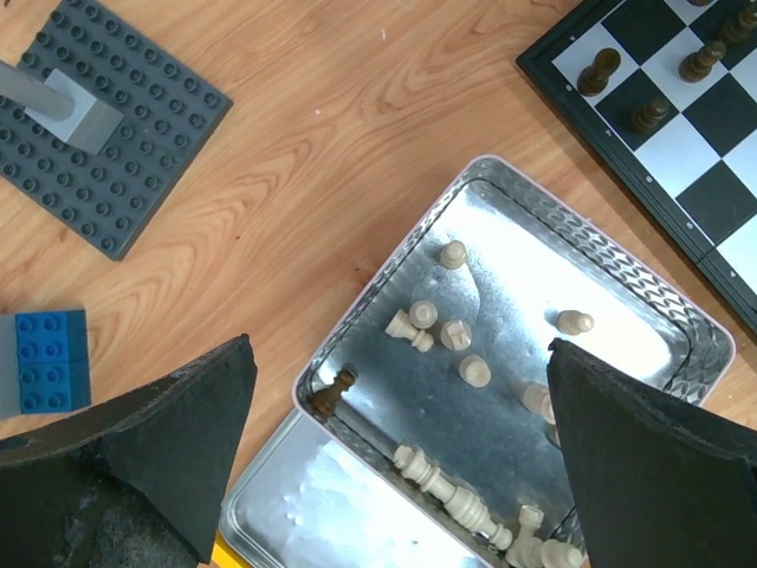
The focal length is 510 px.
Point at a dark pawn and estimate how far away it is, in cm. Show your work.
Pixel: (596, 73)
Endpoints: (583, 95), (613, 50)
Span in pixels = sqrt((613 - 583)^2 + (95 - 50)^2) = 54 px
Physical span: about 3.0 cm
Depth = focal length * physical span / span in pixels = 510 * 3.0 / 54 = 28.3 cm
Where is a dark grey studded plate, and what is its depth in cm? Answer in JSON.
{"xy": [105, 189], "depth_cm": 32.5}
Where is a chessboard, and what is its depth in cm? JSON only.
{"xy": [756, 168], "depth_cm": 29.1}
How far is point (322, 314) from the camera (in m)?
0.33
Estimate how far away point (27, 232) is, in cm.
33.7
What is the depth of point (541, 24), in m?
0.32
